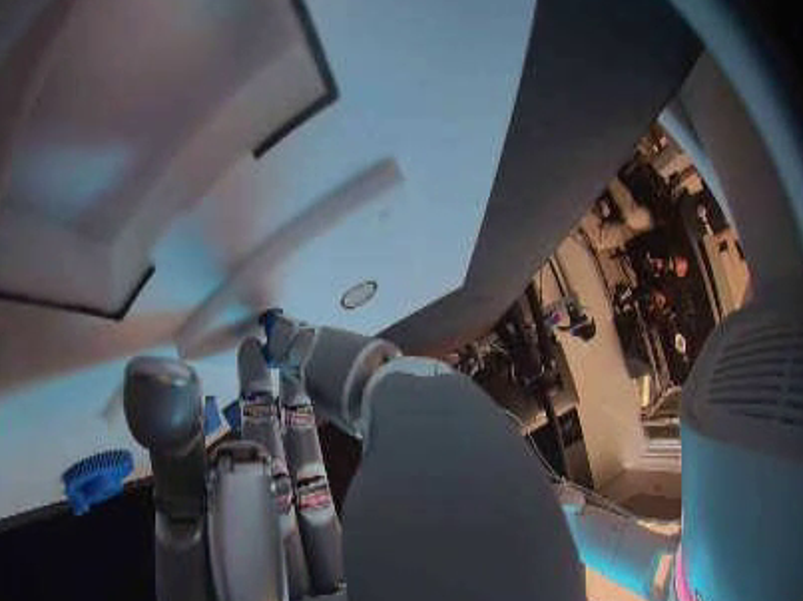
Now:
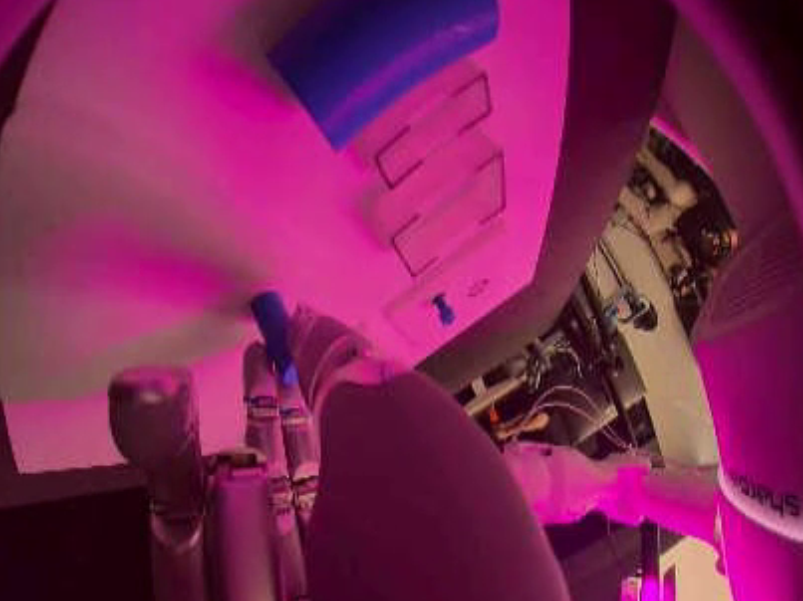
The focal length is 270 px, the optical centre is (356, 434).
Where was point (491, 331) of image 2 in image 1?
[405, 340]
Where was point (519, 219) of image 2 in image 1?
[434, 178]
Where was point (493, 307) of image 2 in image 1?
[401, 316]
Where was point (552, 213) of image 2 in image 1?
[503, 185]
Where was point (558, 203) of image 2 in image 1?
[516, 169]
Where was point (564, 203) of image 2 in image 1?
[526, 172]
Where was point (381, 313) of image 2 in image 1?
[167, 351]
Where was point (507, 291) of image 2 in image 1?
[422, 297]
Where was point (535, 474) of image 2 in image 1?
hidden
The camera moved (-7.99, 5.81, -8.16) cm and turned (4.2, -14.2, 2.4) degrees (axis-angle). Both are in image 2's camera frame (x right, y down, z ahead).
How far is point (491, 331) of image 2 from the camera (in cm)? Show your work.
In image 1: (405, 340)
Lens distortion: too large to triangulate
Estimated depth ≈ 39.3 cm
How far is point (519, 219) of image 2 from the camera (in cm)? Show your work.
In image 1: (434, 178)
Lens distortion: too large to triangulate
Estimated depth ≈ 16.6 cm
